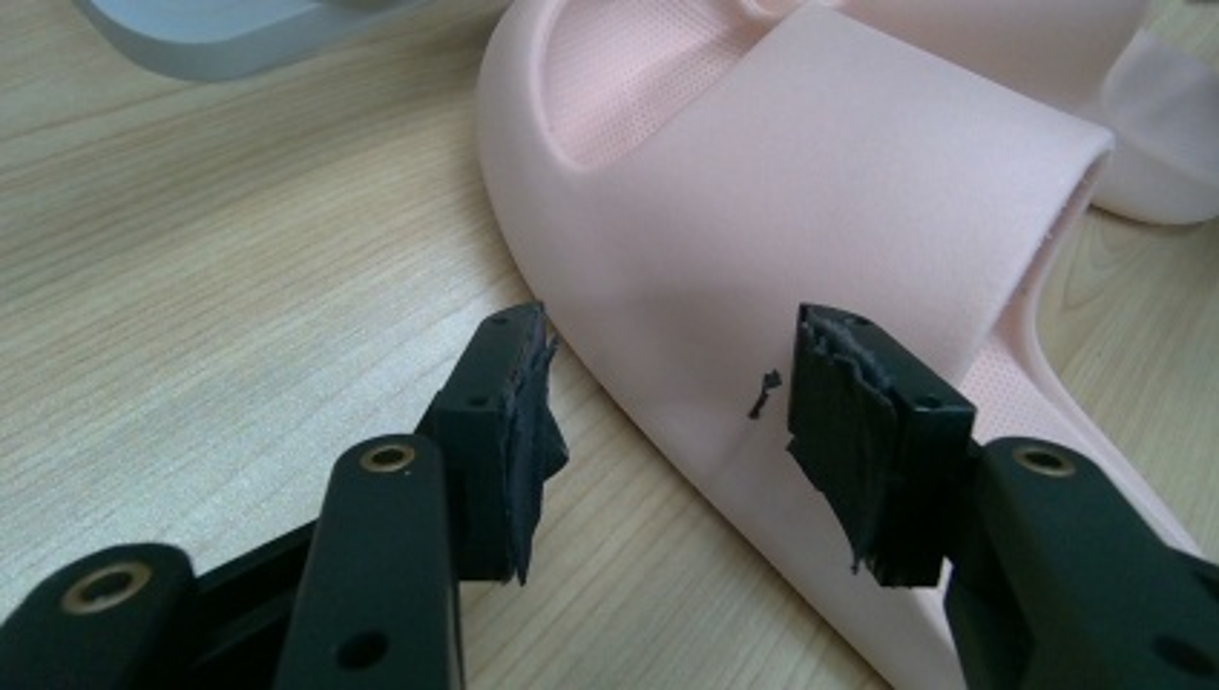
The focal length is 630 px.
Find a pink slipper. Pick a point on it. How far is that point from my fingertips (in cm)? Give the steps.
Where the fingertips would meet: at (662, 386), depth ≈ 11.4 cm
Pink slipper: at (751, 165), depth ≈ 12.5 cm
Forward = object depth - fingertip depth = 12.5 - 11.4 = 1.1 cm
Right of the fingertips ≈ 1.9 cm
Down from the fingertips ≈ -4.3 cm
Total distance = sqrt(forward^2 + right^2 + down^2) = sqrt(1.1^2 + 1.9^2 + (-4.3)^2) = 4.8 cm
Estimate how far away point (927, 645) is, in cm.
11.7
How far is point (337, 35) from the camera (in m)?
0.170
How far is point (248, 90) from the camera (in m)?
0.158
